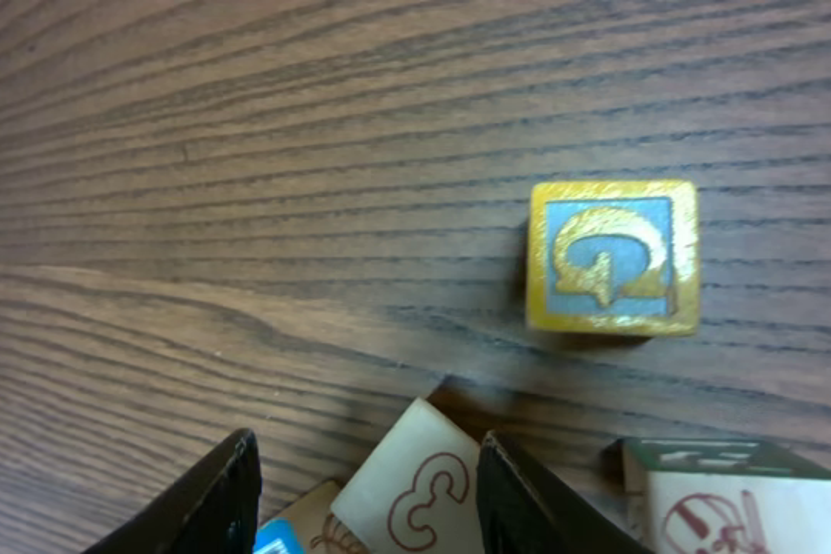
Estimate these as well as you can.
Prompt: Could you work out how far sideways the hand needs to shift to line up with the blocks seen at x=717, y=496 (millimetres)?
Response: 60mm right.

